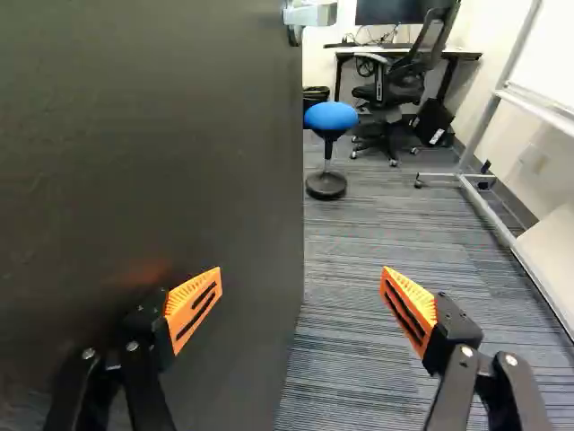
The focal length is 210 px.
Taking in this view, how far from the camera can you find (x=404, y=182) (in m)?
1.732

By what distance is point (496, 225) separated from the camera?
120.7 cm

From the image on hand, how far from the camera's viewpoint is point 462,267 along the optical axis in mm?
1137

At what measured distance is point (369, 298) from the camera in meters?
1.027

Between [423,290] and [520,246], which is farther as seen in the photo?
[520,246]

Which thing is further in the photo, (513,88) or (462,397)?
(513,88)

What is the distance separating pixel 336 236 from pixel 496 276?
84.6cm

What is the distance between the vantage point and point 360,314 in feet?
3.188

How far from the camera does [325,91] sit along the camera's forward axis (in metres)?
2.415

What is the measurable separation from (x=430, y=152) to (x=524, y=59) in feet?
3.522

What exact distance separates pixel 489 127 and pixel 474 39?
95.4 cm

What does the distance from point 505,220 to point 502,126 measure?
728 mm

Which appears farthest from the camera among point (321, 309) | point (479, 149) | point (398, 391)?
point (479, 149)

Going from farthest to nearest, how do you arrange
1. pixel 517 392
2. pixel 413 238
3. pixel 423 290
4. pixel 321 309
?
1. pixel 413 238
2. pixel 321 309
3. pixel 423 290
4. pixel 517 392

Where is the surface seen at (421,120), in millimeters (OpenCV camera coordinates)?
(1430, -1176, 2391)

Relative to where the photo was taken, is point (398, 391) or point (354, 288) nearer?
point (398, 391)

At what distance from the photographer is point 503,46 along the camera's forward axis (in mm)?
1549

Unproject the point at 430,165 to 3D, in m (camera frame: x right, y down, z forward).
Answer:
(1.226, -0.536, 1.917)

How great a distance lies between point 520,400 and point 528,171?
1.904m

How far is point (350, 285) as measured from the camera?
1.083m

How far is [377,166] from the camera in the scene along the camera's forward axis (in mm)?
1938

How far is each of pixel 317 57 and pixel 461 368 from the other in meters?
2.945

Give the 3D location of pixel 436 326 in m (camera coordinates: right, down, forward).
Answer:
(0.076, 0.054, 0.113)
